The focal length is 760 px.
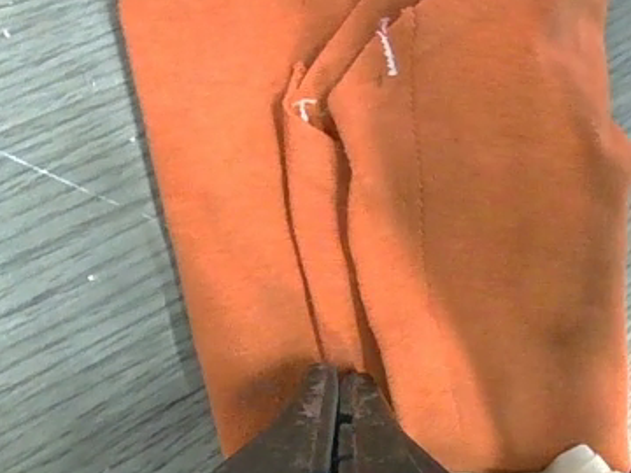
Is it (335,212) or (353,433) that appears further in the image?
(335,212)

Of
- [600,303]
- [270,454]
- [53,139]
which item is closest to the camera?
[270,454]

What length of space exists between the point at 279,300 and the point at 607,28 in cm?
10.1

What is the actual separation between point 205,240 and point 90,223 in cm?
2.1

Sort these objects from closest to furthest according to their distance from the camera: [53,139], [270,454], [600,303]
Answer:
1. [270,454]
2. [53,139]
3. [600,303]

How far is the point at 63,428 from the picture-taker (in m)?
0.134

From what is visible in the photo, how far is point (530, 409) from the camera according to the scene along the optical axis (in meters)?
0.156

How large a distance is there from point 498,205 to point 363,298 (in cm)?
3.4

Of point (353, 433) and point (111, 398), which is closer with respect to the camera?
point (353, 433)

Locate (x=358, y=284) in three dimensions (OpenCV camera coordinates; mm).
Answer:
(9, 10, 149)

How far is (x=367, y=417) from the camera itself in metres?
0.113

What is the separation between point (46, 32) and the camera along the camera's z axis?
0.134 metres

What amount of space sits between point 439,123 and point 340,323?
45 millimetres

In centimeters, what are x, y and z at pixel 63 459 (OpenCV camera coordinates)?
(-4.5, 4.0, 13.4)

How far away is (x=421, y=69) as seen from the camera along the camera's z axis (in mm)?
153

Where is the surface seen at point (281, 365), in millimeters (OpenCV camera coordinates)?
(-6, 25, 146)

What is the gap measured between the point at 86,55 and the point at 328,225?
2.09 inches

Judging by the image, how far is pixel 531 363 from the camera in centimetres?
15.6

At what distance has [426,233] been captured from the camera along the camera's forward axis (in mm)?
153

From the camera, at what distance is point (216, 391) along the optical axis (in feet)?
0.464

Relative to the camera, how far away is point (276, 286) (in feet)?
0.480

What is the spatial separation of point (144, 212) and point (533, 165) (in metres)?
0.078

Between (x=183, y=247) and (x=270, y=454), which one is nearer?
(x=270, y=454)
